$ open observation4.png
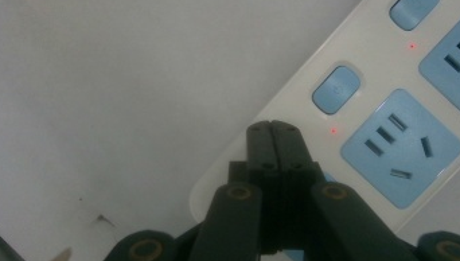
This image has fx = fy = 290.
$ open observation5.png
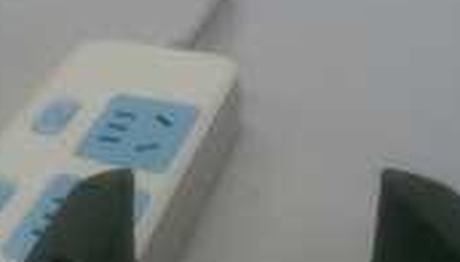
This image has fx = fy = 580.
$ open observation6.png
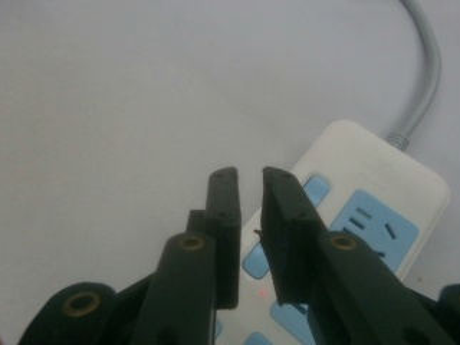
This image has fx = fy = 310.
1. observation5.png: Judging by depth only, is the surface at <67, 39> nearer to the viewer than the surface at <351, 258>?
Nope
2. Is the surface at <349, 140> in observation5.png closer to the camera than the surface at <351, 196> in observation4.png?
Nope
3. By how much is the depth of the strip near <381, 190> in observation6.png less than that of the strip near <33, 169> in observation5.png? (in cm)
2.7 centimeters
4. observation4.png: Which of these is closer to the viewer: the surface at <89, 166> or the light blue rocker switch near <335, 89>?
The light blue rocker switch near <335, 89>
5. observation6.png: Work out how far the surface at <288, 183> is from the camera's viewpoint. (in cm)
9.2 centimeters
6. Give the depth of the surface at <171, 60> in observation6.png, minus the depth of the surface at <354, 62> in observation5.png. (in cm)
-4.0 centimeters
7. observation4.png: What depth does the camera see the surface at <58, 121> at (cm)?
14.8 centimeters
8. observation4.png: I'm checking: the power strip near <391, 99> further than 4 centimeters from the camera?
Yep
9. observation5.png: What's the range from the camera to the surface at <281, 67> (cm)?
26.7 centimeters
